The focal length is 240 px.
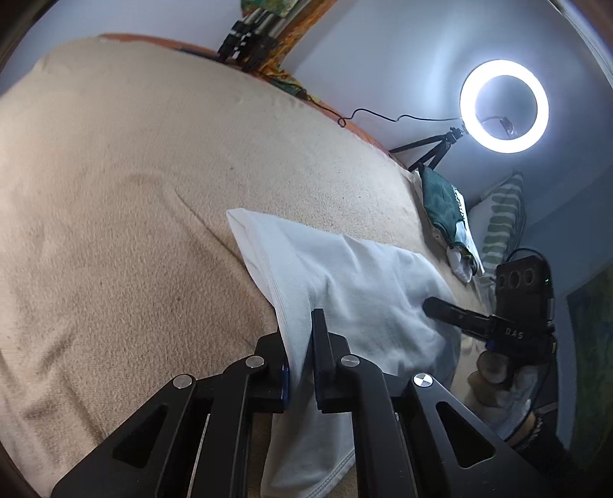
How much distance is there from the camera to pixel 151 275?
0.330 ft

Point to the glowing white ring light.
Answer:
[504,105]

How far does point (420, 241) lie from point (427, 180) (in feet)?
0.563

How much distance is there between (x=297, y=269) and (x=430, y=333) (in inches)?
5.59

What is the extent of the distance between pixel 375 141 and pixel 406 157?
12.6 cm

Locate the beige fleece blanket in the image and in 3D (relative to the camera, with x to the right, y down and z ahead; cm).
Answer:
(134, 172), at (-10.6, -5.1, 11.4)

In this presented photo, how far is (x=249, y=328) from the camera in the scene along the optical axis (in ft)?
0.398

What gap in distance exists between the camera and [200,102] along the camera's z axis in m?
0.179

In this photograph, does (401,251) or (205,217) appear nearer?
(205,217)

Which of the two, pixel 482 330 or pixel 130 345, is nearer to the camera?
pixel 130 345

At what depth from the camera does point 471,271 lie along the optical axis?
0.461 meters

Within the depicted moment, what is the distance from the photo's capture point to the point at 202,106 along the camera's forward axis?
17.7 centimetres

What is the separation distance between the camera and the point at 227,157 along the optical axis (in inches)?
6.64

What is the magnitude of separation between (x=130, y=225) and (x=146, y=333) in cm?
5.8

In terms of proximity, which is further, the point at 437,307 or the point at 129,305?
the point at 437,307

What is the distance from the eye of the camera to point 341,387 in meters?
0.070

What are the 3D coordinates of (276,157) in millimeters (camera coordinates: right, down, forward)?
(-24, -91, 207)

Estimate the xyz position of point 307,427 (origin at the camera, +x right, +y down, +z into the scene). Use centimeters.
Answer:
(0.3, 9.1, 10.0)

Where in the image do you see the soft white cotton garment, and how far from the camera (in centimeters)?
(345, 283), 16.6 centimeters

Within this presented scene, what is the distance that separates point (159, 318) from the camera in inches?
3.70
